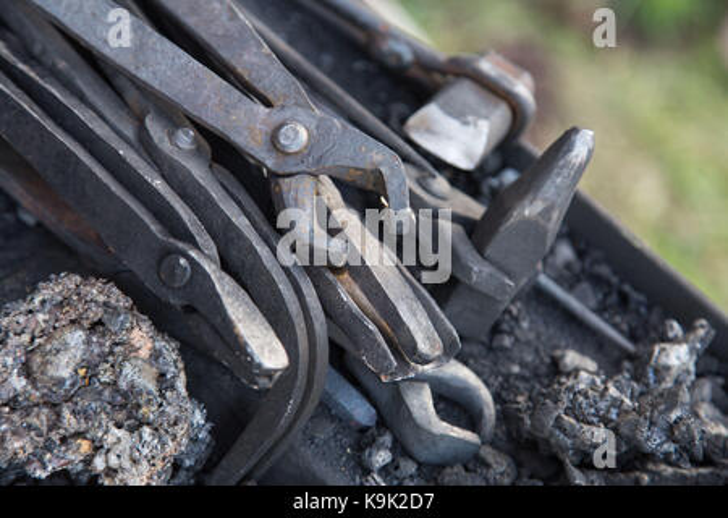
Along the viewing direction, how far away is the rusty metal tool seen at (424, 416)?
About 565 millimeters
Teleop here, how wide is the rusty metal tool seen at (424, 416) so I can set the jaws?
About 52 millimeters
